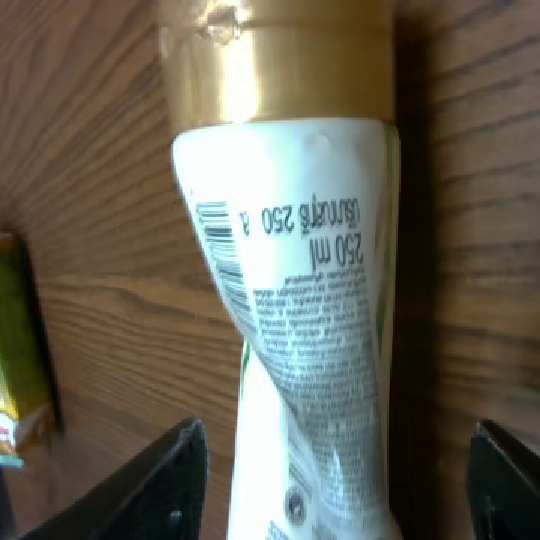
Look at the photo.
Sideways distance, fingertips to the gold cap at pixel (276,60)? left: 1.0 cm
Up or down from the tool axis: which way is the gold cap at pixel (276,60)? up
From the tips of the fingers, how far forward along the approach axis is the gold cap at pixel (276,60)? approximately 1.7 cm
